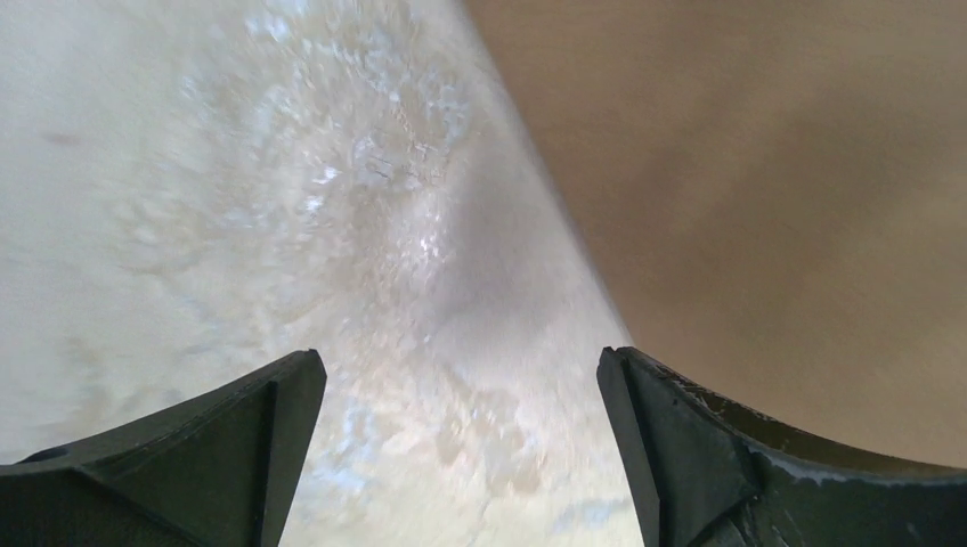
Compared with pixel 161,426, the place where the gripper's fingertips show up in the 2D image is higher.
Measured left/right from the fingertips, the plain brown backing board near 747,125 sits 8.8 centimetres to the right.
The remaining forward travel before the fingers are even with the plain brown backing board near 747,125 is 5.6 centimetres.
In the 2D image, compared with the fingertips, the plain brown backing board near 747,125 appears higher.
